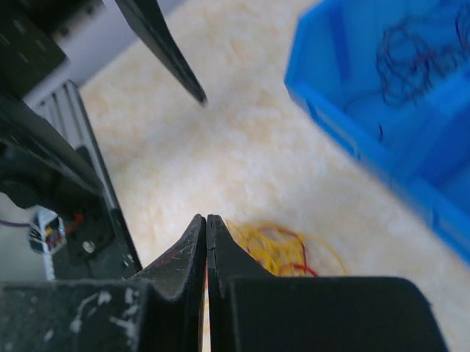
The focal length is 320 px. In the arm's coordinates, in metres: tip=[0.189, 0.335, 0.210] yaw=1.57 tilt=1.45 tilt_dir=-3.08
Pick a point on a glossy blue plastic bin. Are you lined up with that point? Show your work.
Glossy blue plastic bin: at (426, 129)
Spot straight below the gripper: (294, 299)
Gap right in the picture: about 0.122 m
Gap up in the picture: about 0.081 m
Picture right, in the arm's axes = (cos(yaw), sin(yaw)) = (cos(1.57), sin(1.57)) = (0.001, 1.000)
Picture up, in the arm's axes = (-sin(yaw), cos(yaw)) = (-1.000, 0.001)
Move = gap right * picture right + gap up * picture up = 0.122 * (0.001, 1.000) + 0.081 * (-1.000, 0.001) = (-0.081, 0.122) m
Target = tip + move = (0.189, 0.335) + (-0.081, 0.122) = (0.108, 0.457) m
Distance to move = sqrt((-0.081)^2 + 0.122^2) = 0.146 m
Lined up (within 0.02 m)? 0.146 >= 0.02, so no
